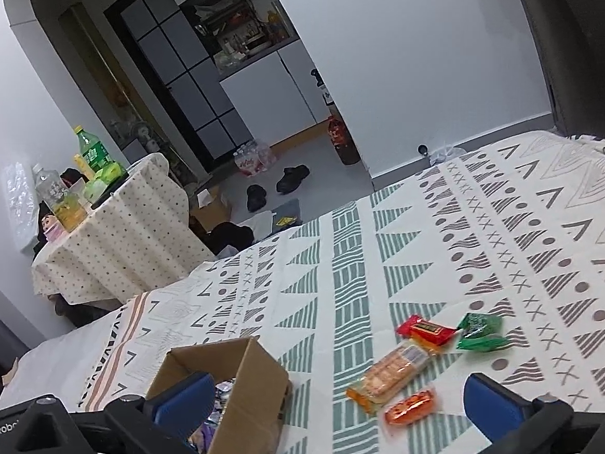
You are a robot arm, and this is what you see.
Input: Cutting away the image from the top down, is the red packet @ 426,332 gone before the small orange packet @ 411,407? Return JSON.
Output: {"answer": "yes"}
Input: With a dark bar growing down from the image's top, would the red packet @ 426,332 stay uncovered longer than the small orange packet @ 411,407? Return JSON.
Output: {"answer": "no"}
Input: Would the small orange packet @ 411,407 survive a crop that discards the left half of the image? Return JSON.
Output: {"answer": "yes"}
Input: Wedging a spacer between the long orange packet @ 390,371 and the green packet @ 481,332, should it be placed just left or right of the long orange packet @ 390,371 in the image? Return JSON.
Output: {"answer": "right"}
